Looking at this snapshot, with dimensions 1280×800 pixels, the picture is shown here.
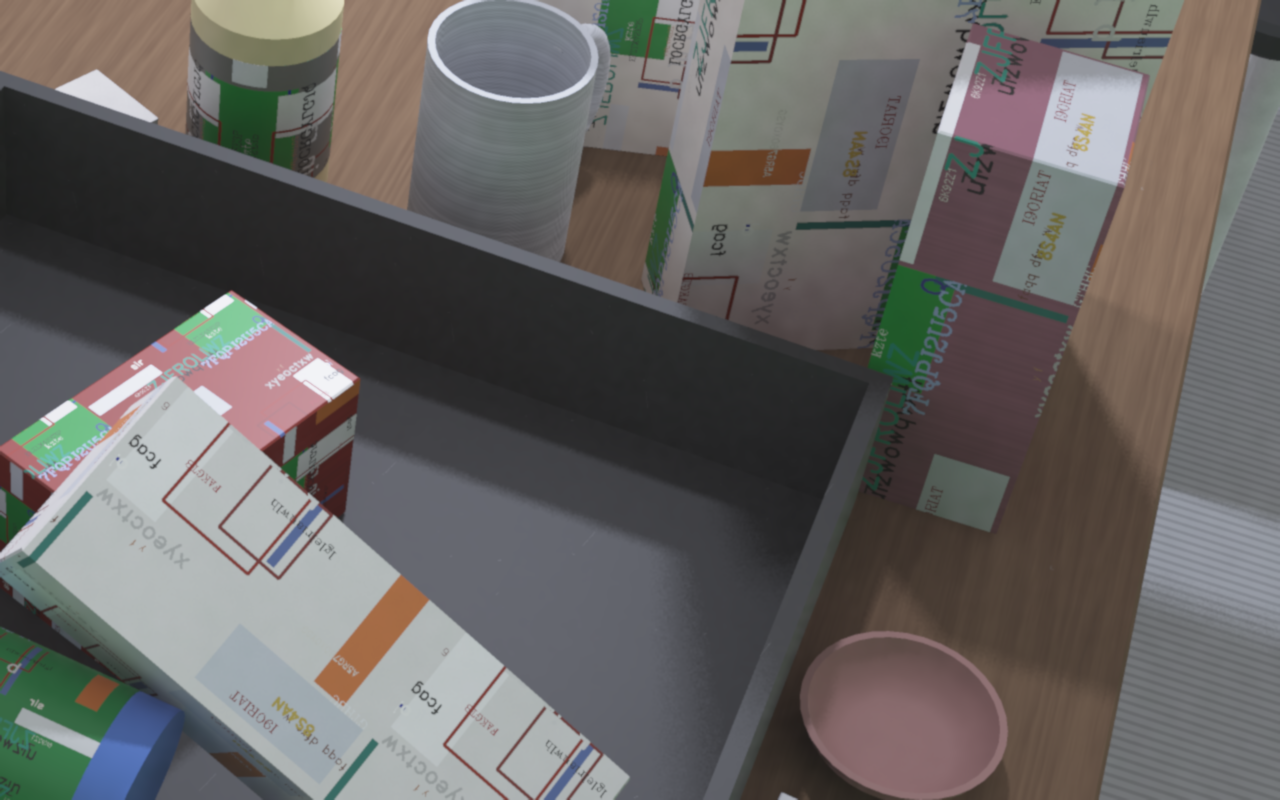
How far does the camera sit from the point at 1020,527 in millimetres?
1137

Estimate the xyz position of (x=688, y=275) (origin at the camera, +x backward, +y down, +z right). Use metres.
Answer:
(-1.144, -0.053, 0.021)

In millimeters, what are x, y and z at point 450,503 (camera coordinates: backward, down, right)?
(-1093, 42, -78)

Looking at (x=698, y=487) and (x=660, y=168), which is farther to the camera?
(x=660, y=168)

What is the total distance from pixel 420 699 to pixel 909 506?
0.327 meters

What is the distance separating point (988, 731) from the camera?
3.393 ft

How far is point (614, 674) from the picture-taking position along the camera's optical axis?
1043 mm

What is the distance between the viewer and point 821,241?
1146 millimetres

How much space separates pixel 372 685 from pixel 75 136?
1.200 feet

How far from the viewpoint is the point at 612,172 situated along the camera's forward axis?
1.261m

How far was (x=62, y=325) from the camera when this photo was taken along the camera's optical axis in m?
1.130

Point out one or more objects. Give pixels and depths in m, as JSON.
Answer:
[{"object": "bowl", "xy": [903, 716], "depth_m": 1.049}]

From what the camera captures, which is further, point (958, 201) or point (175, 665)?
point (958, 201)

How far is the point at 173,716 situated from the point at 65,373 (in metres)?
0.289

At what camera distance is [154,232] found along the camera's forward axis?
1151 millimetres

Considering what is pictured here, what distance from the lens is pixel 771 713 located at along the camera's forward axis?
1029 mm

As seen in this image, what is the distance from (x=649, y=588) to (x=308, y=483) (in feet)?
0.475

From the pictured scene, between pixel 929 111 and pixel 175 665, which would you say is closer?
pixel 175 665
